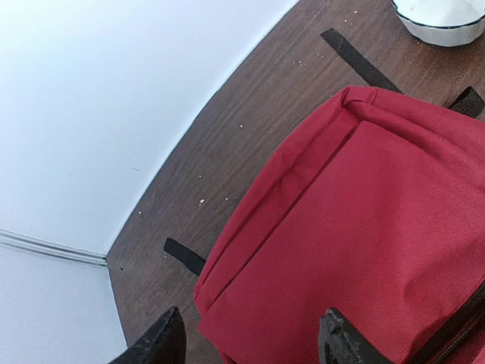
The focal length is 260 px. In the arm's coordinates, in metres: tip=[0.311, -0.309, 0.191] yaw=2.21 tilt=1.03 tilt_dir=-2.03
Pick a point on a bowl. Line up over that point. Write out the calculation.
Bowl: pixel (445, 23)
Spot straight below the gripper: (358, 304)
Error right in the image ≈ 0.208 m
Error up in the image ≈ 0.304 m
Image right, in the arm's axes = (cos(yaw), sin(yaw)) = (cos(2.21), sin(2.21)) = (-0.597, 0.803)
Image up, in the arm's axes = (-sin(yaw), cos(yaw)) = (-0.803, -0.597)
Move = error right * image right + error up * image up = 0.208 * (-0.597, 0.803) + 0.304 * (-0.803, -0.597) = (-0.368, -0.014) m
New position = tip + move = (0.311, -0.309) + (-0.368, -0.014) = (-0.057, -0.323) m
Length of the move = sqrt((-0.368)^2 + (-0.014)^2) = 0.368 m
Already lined up (within 0.02 m)? 0.368 >= 0.02, so no
